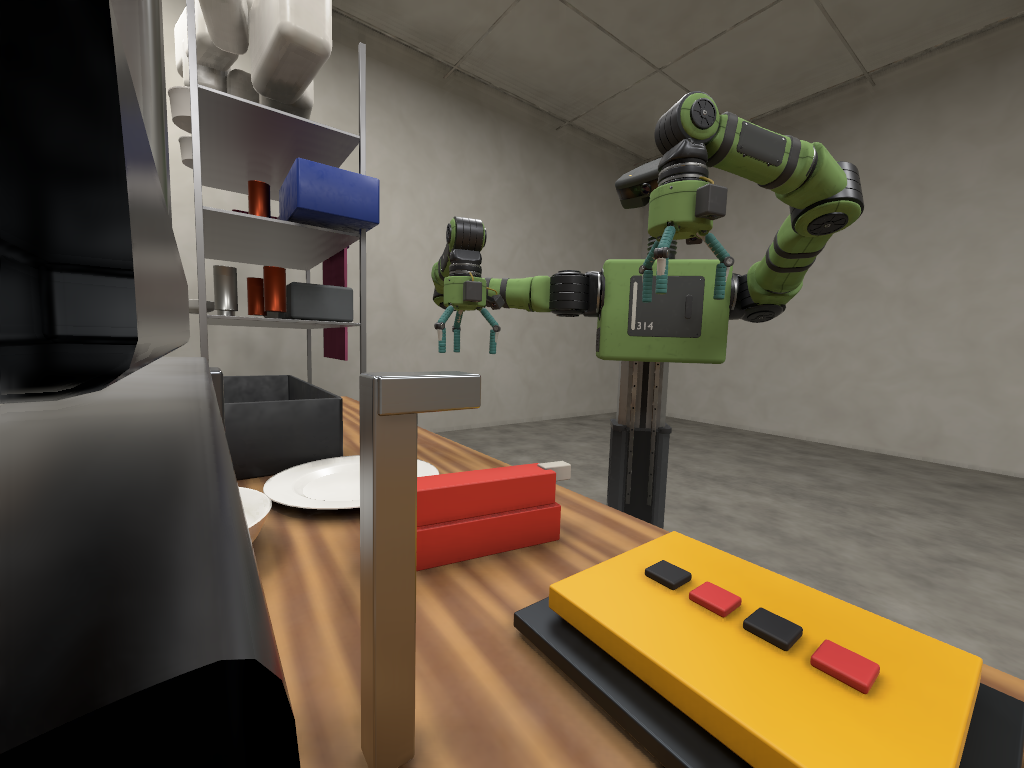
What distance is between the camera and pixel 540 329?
5.840 metres

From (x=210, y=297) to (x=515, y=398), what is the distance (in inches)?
139.08

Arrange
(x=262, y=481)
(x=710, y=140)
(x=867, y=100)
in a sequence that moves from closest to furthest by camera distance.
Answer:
(x=710, y=140) < (x=262, y=481) < (x=867, y=100)

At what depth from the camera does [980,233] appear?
13.061ft

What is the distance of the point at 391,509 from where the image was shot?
212mm

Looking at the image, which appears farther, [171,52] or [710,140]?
[171,52]

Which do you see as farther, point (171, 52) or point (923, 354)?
point (923, 354)

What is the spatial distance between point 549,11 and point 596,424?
15.085 ft

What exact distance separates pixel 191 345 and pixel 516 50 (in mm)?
4339

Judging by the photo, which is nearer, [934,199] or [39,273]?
[39,273]

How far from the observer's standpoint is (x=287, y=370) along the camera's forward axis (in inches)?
156.51

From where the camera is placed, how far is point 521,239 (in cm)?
549.5

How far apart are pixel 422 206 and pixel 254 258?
222.2cm

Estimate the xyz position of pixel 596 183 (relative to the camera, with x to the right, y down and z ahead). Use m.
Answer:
(1.280, -3.037, 6.234)

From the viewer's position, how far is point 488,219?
5161mm

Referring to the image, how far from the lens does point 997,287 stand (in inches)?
153.83

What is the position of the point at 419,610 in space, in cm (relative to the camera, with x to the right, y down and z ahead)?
(-8.2, 20.1, 36.6)

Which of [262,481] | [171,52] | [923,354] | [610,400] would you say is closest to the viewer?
[262,481]

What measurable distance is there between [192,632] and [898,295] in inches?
243.91

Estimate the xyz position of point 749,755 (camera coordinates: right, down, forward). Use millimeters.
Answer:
(122, 191, 211)

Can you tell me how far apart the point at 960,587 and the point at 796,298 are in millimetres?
4128

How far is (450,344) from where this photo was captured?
5.006 meters

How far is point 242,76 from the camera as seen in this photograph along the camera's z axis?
245.6 centimetres
